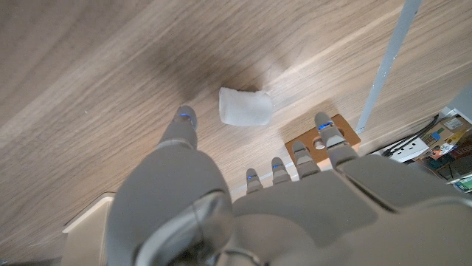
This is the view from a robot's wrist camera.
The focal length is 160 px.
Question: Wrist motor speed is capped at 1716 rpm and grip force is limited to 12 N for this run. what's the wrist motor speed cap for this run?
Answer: The wrist motor speed is capped at 1716 rpm.

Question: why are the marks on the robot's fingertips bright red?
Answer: They aren't red, the marks on the fingers are blue.

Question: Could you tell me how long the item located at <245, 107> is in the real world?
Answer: About 0.057 metres.

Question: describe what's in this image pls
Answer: A grey robot hand with blue marks on its fingers reaches over a wood-grain surface with a small white object, a brown piece behind the fingers, and some electronics and wiring off to the right.

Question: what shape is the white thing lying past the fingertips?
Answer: It's roughly rectangular with soft, rounded corners.

